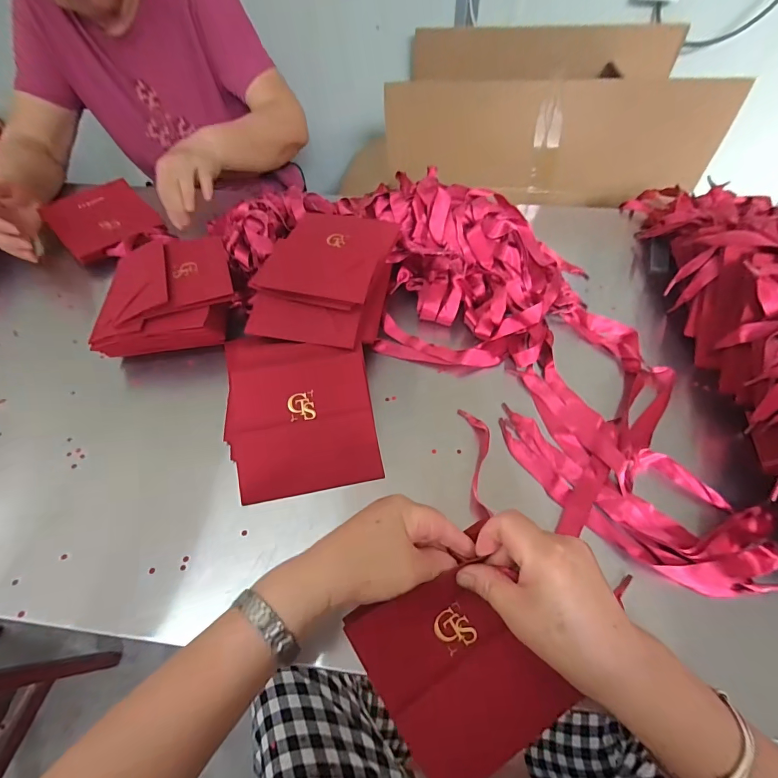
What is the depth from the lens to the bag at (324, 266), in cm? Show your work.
Edges: (251, 287), (397, 228)
Real size across the view ≈ 19.3 cm
Apparent size = √((397 - 251)² + (287 - 228)²) = 157 px
Focal length ≈ 390 px
Distance from the camera = focal length · real size / apparent size = 390 · 19.3 / 157 = 47.9 cm
